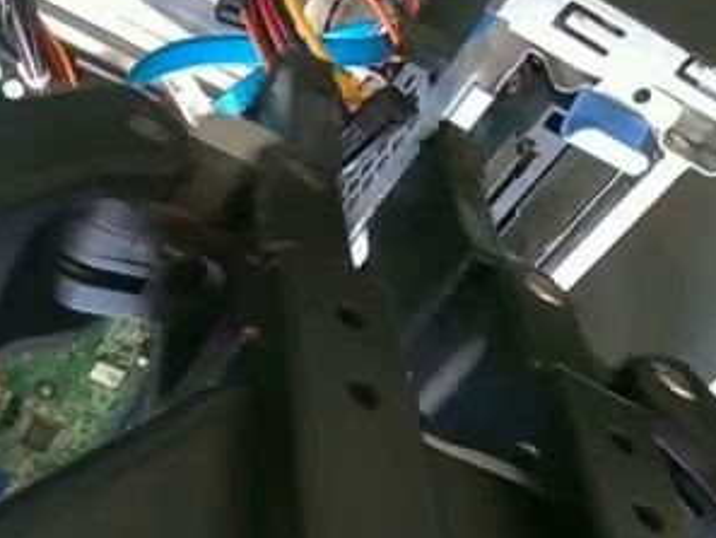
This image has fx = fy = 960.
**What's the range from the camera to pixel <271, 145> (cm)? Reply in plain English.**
The z-distance from the camera to pixel <271, 145> is 13 centimetres.

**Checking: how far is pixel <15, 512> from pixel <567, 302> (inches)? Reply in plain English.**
In the real scene, pixel <15, 512> and pixel <567, 302> are separated by 3 inches, point to point.

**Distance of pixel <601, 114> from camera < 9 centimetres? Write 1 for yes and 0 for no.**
0

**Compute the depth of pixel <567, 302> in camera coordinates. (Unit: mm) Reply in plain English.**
From the viewpoint of this photo, pixel <567, 302> is 129 millimetres away.

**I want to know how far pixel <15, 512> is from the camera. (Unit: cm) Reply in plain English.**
Relative to the camera, pixel <15, 512> sits at a depth of 7 centimetres.

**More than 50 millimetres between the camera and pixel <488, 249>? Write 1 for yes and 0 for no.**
1

